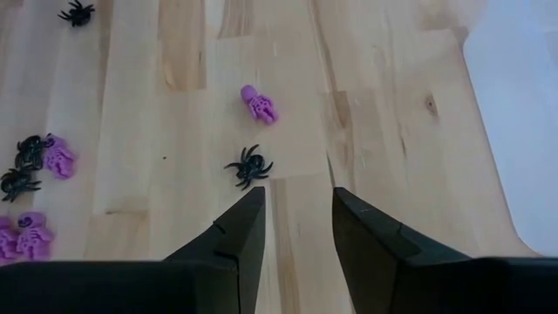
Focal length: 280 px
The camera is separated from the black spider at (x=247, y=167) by 0.21m.
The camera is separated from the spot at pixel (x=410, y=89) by 0.22m.
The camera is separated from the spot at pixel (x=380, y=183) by 0.20m.
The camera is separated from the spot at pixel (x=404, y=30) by 0.24m.
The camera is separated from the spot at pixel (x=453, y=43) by 0.23m.
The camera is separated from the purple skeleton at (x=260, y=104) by 0.21m.
